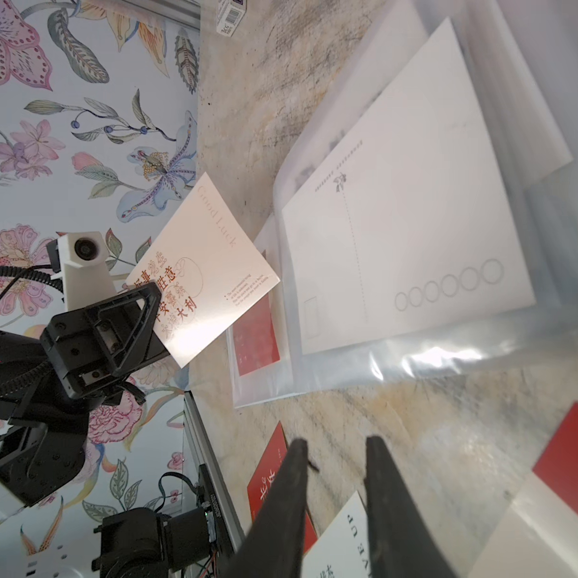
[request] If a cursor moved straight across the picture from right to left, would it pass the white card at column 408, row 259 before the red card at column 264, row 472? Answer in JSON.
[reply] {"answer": "yes"}
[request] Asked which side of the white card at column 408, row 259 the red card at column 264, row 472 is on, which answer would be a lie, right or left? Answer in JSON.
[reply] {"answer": "right"}
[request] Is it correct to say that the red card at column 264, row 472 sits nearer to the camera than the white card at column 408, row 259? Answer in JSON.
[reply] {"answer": "no"}
